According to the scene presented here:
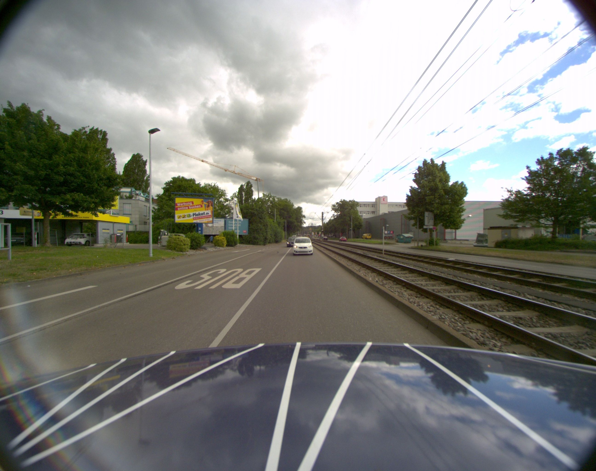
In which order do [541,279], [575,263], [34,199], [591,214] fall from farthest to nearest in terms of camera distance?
1. [591,214]
2. [575,263]
3. [34,199]
4. [541,279]

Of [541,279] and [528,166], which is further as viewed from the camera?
[528,166]

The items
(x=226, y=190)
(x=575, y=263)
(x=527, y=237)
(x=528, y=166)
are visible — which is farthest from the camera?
(x=226, y=190)

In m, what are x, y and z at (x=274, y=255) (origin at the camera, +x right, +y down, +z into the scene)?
(-2.17, 1.56, 18.12)

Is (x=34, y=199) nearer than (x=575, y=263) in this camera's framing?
Yes

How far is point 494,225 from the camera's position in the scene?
2809 centimetres

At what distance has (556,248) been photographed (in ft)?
58.6

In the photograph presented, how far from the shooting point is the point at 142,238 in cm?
3254

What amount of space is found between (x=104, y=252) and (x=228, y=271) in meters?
8.83

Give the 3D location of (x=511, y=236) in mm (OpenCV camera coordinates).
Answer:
(23973, -178, 23674)

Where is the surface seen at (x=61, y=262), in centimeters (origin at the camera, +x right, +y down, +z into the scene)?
(-1055, 107, 930)

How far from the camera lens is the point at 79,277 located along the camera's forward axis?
8.16 metres

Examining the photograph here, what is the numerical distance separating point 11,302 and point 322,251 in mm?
17011

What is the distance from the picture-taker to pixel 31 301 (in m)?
5.60

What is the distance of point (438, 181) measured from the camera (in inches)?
993

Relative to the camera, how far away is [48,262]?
878 centimetres

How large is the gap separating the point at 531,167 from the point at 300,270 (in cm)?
2527

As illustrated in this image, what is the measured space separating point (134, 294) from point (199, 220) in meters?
16.5

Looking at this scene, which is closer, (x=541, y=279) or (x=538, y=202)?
(x=541, y=279)

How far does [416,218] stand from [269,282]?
28751 mm

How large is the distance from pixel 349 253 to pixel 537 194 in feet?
57.7

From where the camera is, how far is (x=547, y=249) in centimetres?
1809

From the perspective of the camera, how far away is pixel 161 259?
13354 millimetres
